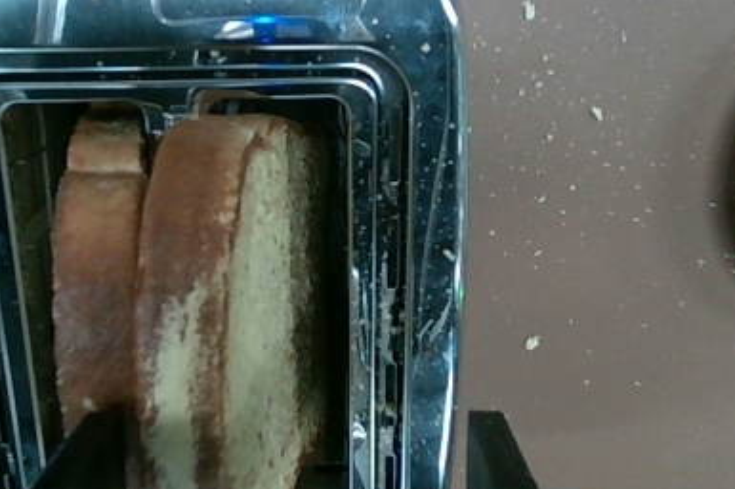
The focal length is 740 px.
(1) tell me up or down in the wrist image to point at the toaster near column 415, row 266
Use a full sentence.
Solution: For pointing at the toaster near column 415, row 266, the required shift in the wrist image is up.
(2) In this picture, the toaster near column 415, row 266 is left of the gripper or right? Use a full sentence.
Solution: To center on the toaster near column 415, row 266, the arm must translate right.
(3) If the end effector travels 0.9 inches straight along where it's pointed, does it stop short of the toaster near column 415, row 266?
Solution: yes
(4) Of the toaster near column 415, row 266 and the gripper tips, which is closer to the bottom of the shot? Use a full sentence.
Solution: The gripper tips are nearer the bottom of the shot than the toaster near column 415, row 266.
